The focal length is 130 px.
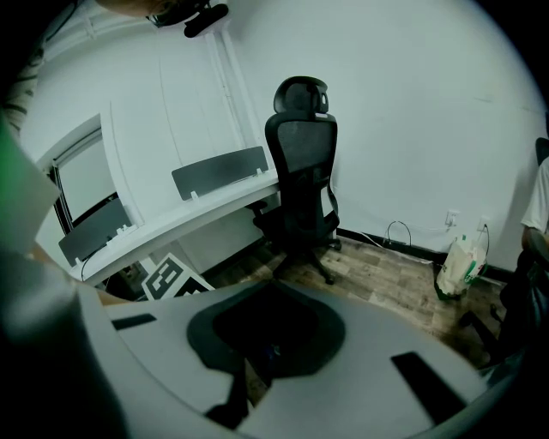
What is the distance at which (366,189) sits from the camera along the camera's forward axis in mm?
841

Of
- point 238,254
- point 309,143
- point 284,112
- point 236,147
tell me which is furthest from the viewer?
point 238,254

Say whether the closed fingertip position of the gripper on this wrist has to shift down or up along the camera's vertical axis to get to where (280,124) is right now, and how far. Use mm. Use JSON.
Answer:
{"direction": "up", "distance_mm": 392}

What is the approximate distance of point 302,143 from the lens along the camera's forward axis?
53.6cm

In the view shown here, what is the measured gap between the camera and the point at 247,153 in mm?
1060

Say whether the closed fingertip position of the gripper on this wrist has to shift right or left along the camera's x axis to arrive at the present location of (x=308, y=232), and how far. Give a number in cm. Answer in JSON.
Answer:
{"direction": "right", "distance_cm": 20.1}

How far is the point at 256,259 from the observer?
50.57 inches

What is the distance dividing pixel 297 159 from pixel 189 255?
1.165 metres

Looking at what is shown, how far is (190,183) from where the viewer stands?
0.852m

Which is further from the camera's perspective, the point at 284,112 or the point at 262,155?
the point at 262,155

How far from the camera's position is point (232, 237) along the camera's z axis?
1263 millimetres

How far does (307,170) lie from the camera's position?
658 mm

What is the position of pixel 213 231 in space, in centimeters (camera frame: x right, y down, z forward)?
(-55.4, 14.2, 113.9)

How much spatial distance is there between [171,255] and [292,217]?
569 millimetres

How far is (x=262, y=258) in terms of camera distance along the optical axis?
4.169 ft

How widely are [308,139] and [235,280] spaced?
3.934 feet

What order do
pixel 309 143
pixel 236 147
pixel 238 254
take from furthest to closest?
pixel 238 254 → pixel 236 147 → pixel 309 143

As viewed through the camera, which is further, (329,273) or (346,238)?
(346,238)

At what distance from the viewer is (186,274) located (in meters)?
0.136

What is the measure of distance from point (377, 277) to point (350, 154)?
0.898 m

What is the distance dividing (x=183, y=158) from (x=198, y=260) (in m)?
0.908

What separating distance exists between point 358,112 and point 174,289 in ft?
3.754

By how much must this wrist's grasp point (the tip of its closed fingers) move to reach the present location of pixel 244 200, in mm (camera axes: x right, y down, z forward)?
(-112, -124, 438)

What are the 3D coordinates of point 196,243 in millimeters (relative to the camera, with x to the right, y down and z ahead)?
(-683, 238, 1060)

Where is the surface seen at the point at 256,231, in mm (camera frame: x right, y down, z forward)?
(-186, 160, 1426)

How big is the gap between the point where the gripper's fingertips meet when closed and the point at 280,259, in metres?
1.150

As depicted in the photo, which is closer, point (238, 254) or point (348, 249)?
point (348, 249)
